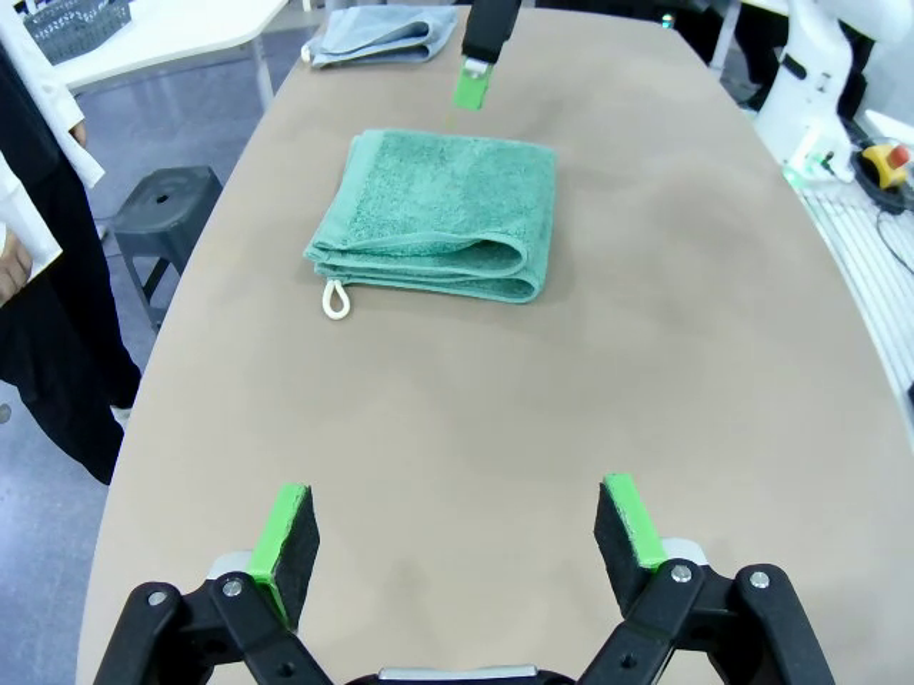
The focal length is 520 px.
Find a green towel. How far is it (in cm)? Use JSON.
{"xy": [434, 214], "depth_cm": 38.6}
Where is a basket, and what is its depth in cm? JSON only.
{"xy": [79, 22], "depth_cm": 74.2}
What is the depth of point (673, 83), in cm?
59.0
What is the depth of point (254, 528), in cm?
27.4
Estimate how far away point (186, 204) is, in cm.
114.6
